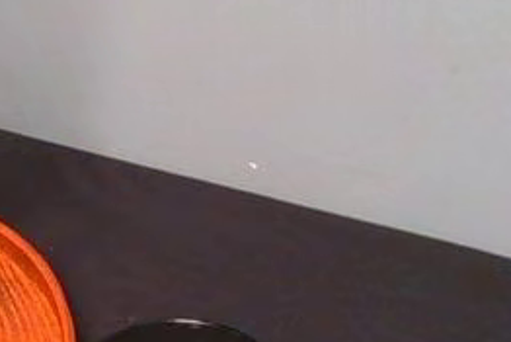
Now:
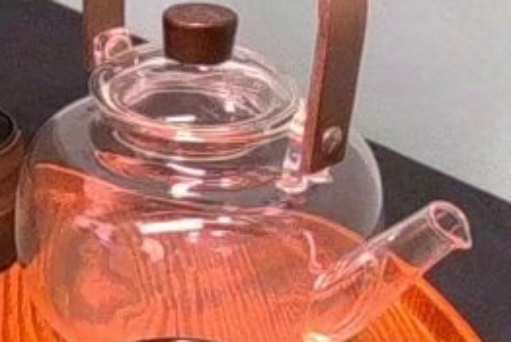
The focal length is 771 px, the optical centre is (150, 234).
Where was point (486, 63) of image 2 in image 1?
[65, 47]
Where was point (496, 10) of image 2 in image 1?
[58, 3]
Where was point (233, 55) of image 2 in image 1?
out of view
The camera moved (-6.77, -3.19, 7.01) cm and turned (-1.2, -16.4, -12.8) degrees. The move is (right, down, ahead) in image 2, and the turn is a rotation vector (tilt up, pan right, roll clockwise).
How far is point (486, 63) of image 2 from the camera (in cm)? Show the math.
Same point in image 1: (65, 47)
Lens distortion: small
With the camera's turn undone = (65, 47) rotated by (1.2, 16.4, 12.8) degrees = (333, 37)
Shift in x = 333 - 486 = -153 px
Pixels from centre = 333 - 150 = 183 px
Depth = (focal length * move right - pixels from centre * move ahead) / shift = (771 * (-6.77) - 183 * 7.01) / (-153) = (-5219.67 - 1282.83) / (-153) = -6502.5 / (-153) = 42.5 cm
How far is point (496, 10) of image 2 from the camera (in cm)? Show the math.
Same point in image 1: (58, 3)
Lens distortion: small
With the camera's turn undone = (58, 3) rotated by (1.2, 16.4, 12.8) degrees = (336, -9)
Shift in x = 336 - 496 = -160 px
Pixels from centre = 336 - 150 = 186 px
Depth = (focal length * move right - pixels from centre * move ahead) / shift = (771 * (-6.77) - 186 * 7.01) / (-160) = (-5219.67 - 1303.86) / (-160) = -6523.53 / (-160) = 40.8 cm
